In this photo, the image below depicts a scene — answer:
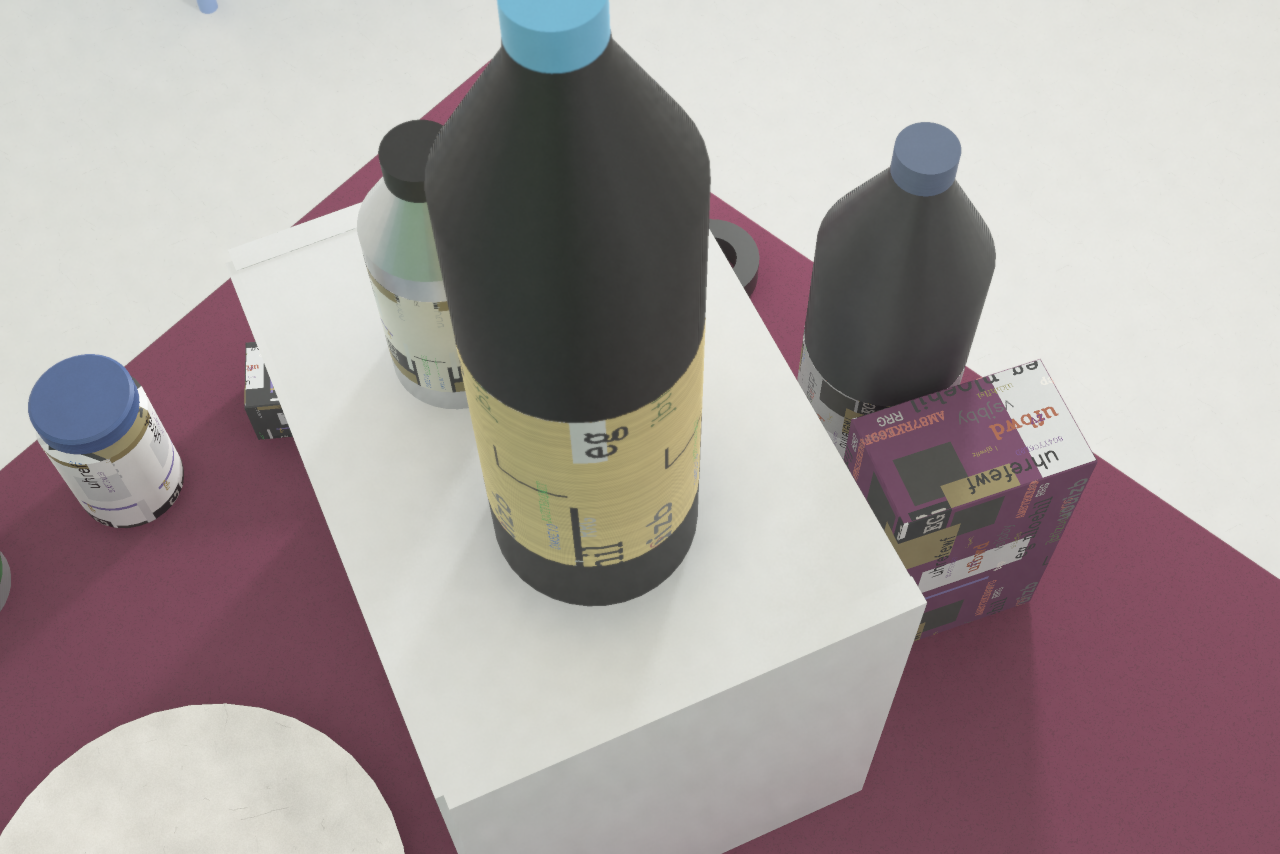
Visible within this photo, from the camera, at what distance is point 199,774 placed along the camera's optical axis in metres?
0.91

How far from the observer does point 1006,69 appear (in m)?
2.38

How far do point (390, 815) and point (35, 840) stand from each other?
19.2 centimetres

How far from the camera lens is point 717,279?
2.513 feet

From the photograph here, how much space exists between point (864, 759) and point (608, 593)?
0.812ft

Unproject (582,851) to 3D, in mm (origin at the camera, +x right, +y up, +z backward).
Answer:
(-27, -200, -774)

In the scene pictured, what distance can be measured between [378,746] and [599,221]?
532 millimetres

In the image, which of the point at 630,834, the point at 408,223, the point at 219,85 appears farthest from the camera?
the point at 219,85

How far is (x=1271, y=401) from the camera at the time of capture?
2102mm

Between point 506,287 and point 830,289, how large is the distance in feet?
1.11

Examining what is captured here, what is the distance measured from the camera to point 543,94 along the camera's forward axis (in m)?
0.45

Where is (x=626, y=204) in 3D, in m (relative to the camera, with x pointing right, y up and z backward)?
(-0.004, 0.064, -0.473)

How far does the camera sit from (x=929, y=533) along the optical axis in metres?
0.82

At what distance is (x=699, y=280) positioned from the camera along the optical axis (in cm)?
52.6

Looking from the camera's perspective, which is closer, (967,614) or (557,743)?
(557,743)

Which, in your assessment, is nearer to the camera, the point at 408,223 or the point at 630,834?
the point at 408,223

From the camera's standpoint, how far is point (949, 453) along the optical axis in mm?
816
